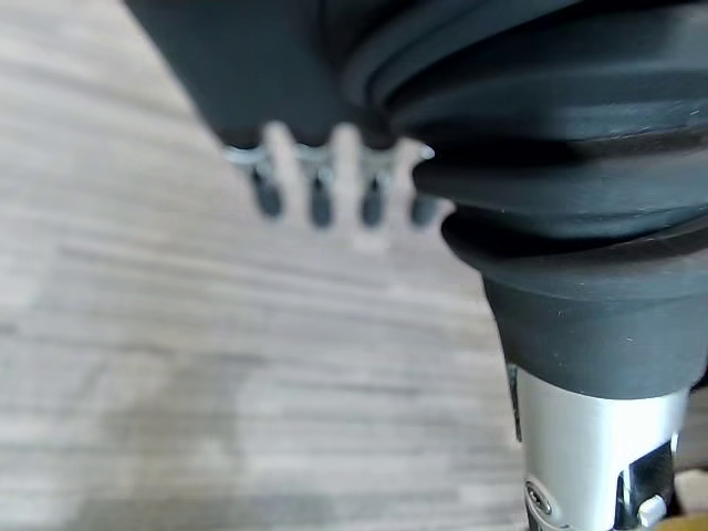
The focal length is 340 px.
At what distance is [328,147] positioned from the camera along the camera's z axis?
0.395 ft

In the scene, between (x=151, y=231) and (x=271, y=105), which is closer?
(x=271, y=105)

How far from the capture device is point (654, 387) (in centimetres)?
8.9

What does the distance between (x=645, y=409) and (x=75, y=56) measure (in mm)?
763

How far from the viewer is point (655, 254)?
0.068 metres

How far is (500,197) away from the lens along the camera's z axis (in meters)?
0.071

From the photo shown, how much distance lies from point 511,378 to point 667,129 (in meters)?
0.078

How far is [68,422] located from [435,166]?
40.7 cm

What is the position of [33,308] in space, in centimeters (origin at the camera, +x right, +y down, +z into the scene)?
(-33.4, 2.4, 35.4)

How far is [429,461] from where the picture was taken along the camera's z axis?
44.1cm

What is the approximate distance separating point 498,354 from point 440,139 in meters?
0.557

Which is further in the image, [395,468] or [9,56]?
[9,56]

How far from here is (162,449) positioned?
13.41 inches

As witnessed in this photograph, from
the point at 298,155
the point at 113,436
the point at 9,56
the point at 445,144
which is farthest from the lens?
the point at 9,56

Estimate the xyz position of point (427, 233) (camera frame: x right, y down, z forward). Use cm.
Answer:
(12.3, -9.6, 65.0)

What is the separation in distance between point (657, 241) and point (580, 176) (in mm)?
25

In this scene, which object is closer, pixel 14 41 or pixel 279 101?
pixel 279 101

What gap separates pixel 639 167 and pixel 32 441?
1.473 feet

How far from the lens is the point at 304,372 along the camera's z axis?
0.433 m

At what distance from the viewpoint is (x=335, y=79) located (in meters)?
0.087

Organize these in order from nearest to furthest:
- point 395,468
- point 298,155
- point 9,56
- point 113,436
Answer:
point 298,155 → point 113,436 → point 395,468 → point 9,56

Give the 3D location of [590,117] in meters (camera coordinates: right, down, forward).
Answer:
(0.040, -0.029, 0.061)

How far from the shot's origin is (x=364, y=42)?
0.225 feet
